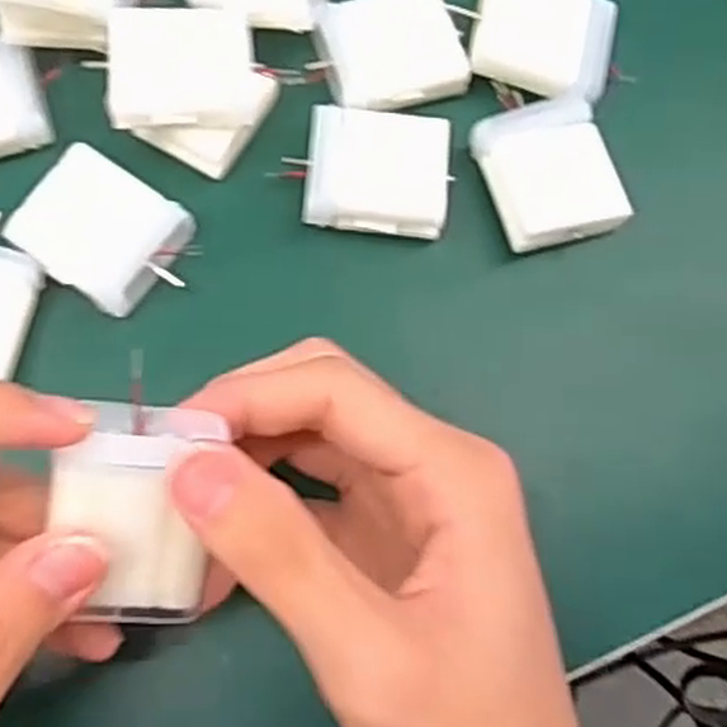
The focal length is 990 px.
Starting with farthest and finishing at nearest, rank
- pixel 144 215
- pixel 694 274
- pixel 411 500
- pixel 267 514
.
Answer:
pixel 694 274 → pixel 144 215 → pixel 411 500 → pixel 267 514

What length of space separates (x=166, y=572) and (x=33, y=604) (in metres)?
0.033

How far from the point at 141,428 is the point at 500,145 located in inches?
6.81

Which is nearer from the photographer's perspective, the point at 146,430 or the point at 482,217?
the point at 146,430

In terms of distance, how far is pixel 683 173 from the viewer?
0.360 meters

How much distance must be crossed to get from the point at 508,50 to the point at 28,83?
6.81 inches

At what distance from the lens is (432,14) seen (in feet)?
1.168

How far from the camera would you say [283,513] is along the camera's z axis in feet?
0.753

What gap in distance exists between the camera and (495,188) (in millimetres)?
346

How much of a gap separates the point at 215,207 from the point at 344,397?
11.9 centimetres

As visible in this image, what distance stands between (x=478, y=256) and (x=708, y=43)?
0.127 m

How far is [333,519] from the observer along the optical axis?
0.299 m

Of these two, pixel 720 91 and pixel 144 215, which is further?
pixel 720 91

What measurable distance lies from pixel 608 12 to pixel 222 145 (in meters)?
0.150

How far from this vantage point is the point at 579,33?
355 mm

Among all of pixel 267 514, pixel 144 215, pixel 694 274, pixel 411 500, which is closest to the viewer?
pixel 267 514

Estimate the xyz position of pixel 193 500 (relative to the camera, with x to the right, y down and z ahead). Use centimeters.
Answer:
(-3.9, 3.1, 22.7)

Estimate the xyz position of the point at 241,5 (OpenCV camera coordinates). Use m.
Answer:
(-0.042, -0.124, 0.333)

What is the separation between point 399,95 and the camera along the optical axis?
354 millimetres

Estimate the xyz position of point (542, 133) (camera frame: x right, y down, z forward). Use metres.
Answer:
(0.062, -0.080, 0.345)

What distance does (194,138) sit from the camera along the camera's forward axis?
33.3 centimetres

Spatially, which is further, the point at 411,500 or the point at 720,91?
the point at 720,91

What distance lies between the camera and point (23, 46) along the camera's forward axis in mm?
337
